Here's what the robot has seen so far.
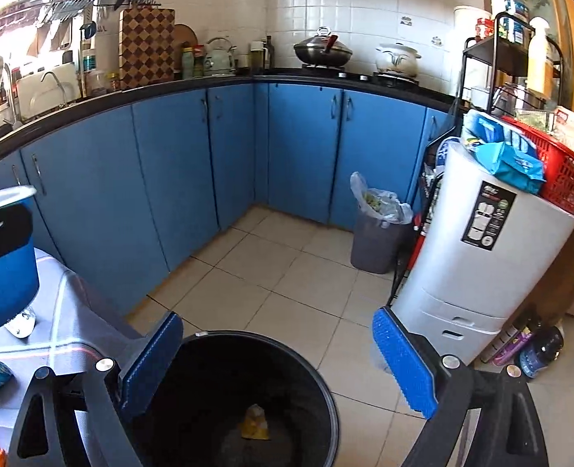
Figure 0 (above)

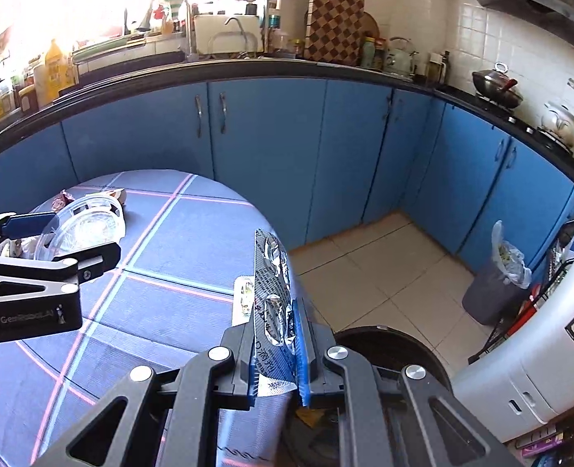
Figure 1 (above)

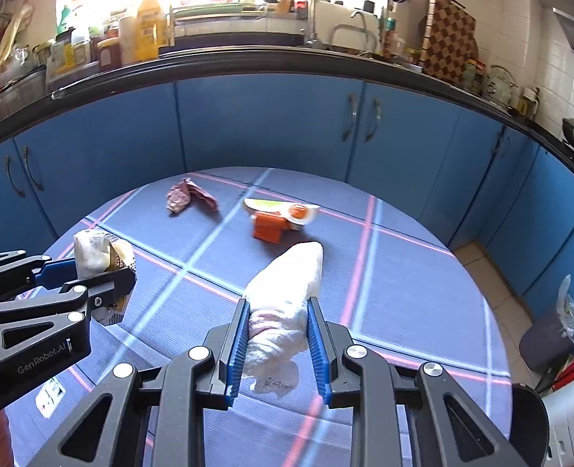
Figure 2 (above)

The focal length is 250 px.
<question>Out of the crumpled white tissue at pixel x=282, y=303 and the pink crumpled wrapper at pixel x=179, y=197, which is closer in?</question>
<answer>the crumpled white tissue</answer>
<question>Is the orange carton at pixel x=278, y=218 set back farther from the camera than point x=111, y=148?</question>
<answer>no</answer>
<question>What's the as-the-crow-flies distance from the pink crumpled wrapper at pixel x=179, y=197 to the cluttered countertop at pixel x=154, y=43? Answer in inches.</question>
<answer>~23.3 in</answer>
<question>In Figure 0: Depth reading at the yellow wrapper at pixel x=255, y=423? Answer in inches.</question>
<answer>~13.4 in</answer>
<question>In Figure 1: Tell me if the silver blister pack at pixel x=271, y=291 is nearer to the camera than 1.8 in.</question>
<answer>no</answer>
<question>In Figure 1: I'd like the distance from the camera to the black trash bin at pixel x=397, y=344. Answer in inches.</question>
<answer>~11.7 in</answer>
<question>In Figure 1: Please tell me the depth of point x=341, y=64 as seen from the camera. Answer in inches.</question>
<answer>~42.0 in</answer>
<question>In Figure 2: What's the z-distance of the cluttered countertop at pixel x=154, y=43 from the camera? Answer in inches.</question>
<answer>~19.7 in</answer>
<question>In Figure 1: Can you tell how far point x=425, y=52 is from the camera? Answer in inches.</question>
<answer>~43.1 in</answer>
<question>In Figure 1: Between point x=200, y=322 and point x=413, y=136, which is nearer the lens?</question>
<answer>point x=200, y=322</answer>
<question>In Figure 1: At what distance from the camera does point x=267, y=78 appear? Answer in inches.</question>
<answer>~23.4 in</answer>
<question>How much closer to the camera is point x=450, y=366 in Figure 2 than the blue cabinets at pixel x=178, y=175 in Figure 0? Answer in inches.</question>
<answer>28.4 in</answer>
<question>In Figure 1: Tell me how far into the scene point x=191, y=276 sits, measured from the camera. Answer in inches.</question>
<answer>~10.2 in</answer>
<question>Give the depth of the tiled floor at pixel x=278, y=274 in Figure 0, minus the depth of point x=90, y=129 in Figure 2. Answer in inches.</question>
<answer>30.4 in</answer>
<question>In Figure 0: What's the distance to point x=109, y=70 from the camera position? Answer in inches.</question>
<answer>~31.8 in</answer>
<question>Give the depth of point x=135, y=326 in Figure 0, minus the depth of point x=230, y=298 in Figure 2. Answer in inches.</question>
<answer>22.8 in</answer>
